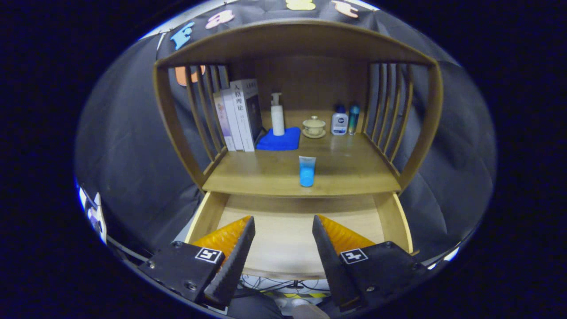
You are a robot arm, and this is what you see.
<question>Please tell me the depth of the white pump bottle at (x=277, y=116) as seen from the camera. Roughly is fine.</question>
<answer>Maybe 512 mm.</answer>
<question>What's the camera depth reading for the saucer at (x=319, y=136)? Roughly is fine.</question>
<answer>Its depth is about 514 mm.</answer>
<question>Work out whether the blue cloth at (x=280, y=139) or the surface at (x=359, y=162) is the more distant one.</question>
<answer>The blue cloth at (x=280, y=139) is deeper.</answer>
<question>What is the Euclidean distance between the white pump bottle at (x=277, y=116) and the blue cloth at (x=280, y=139)? Roughly is fine.</question>
<answer>It comes to 106 mm.</answer>
<question>What depth does the camera see the surface at (x=384, y=222) at? Roughly is fine.</question>
<answer>Its depth is about 296 mm.</answer>
